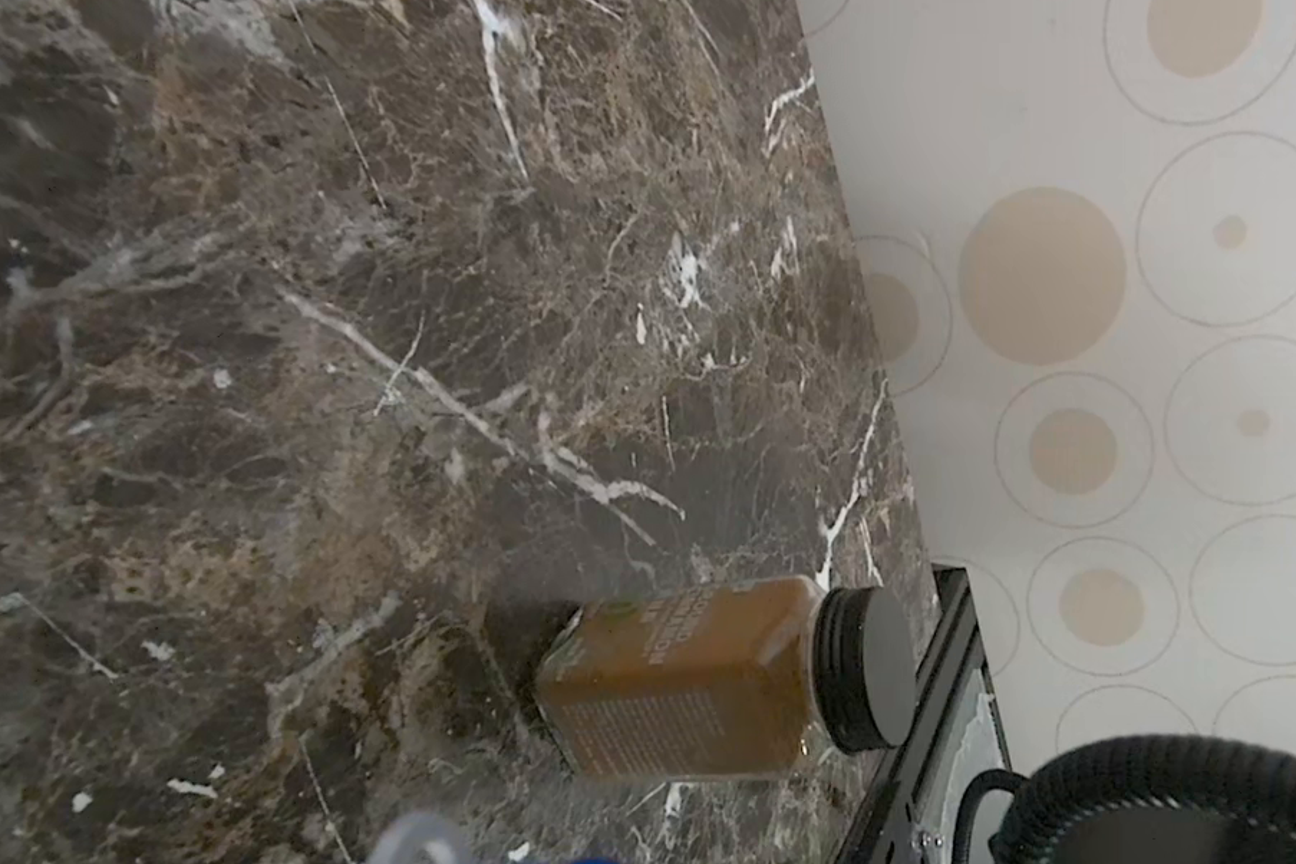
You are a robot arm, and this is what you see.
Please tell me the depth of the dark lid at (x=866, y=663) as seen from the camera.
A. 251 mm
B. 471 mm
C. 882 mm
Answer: A
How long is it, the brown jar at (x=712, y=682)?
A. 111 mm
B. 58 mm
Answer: A
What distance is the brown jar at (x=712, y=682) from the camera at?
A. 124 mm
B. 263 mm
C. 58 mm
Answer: B
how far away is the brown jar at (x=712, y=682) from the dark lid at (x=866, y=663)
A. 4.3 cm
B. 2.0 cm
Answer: A
